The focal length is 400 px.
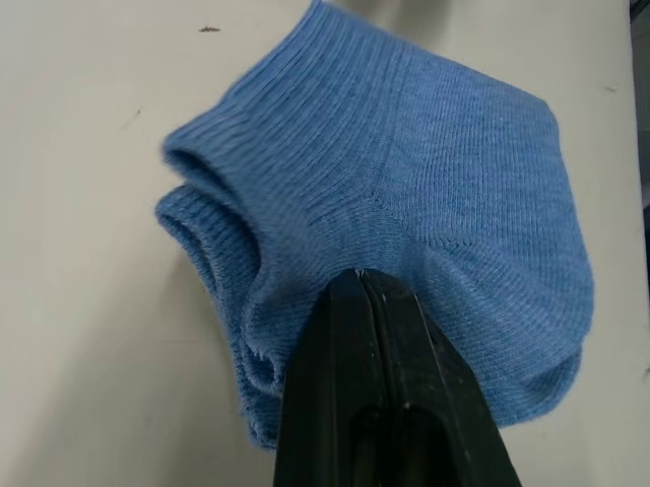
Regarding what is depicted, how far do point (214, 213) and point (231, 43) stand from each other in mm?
99

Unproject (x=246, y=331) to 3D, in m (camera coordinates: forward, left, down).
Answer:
(0.080, 0.016, 0.018)

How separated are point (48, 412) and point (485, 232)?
114 millimetres

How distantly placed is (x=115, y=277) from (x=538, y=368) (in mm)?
105

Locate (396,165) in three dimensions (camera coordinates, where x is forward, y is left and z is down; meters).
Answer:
(0.111, -0.020, -0.021)

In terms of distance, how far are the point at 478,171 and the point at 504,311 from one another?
4.4cm

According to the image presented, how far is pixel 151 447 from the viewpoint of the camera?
88 millimetres

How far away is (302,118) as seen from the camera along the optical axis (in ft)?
0.326

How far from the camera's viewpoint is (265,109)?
0.093 m

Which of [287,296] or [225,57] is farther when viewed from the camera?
[225,57]

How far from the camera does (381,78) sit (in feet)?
0.386

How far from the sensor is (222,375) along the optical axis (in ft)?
0.300

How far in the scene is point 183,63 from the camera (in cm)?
14.1

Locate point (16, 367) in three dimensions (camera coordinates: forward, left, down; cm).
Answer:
(9.4, 7.3, 3.0)

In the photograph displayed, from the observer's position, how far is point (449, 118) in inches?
4.75

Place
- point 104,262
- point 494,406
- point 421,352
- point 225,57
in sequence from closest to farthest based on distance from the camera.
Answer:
1. point 421,352
2. point 494,406
3. point 104,262
4. point 225,57

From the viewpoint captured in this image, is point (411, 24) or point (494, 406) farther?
point (411, 24)

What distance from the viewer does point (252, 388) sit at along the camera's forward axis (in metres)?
0.086

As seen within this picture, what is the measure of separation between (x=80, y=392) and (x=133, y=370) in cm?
1.3

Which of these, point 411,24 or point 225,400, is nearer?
point 225,400

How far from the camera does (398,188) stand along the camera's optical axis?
0.109 m

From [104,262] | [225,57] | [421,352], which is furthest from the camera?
[225,57]

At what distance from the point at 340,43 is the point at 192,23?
0.238 feet
